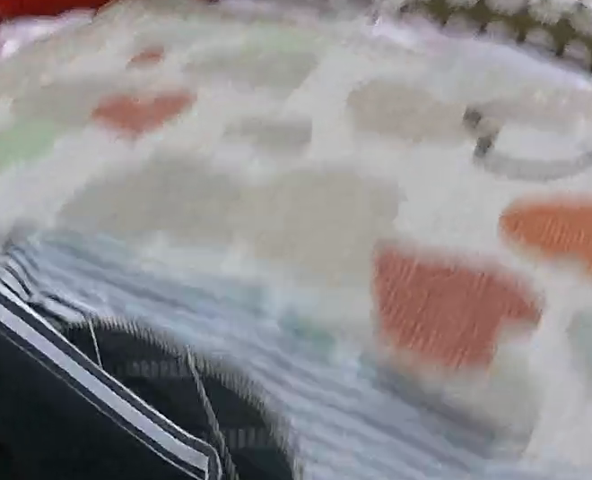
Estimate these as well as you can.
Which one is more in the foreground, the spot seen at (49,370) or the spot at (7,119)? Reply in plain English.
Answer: The nearer to the camera, of the spot seen at (49,370) and the spot at (7,119), is the spot seen at (49,370).
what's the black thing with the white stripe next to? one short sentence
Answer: It is next to the grey-blue striped area at the bottom of the photo.
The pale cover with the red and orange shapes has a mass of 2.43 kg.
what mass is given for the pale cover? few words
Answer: 2.43 kg
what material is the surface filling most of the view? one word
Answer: fabric
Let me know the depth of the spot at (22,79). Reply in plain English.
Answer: The distance between the lens and the spot at (22,79) is 52.8 centimetres.
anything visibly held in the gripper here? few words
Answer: nothing visible, no gripper in view
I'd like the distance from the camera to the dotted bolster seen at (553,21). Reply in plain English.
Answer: From the lens, the dotted bolster seen at (553,21) is about 57.6 centimetres away.
